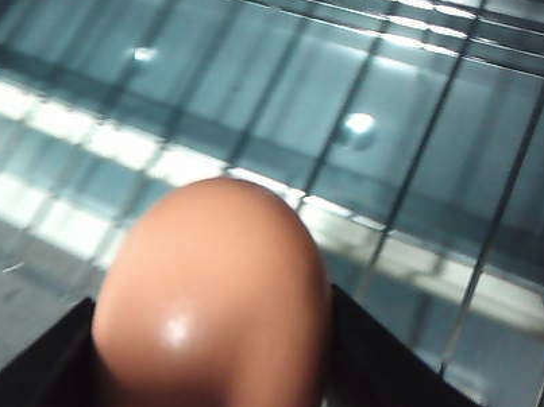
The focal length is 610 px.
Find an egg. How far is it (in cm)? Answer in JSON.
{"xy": [211, 322], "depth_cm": 8.9}
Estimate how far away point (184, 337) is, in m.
0.089
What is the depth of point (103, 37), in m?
0.285
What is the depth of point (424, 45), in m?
0.245
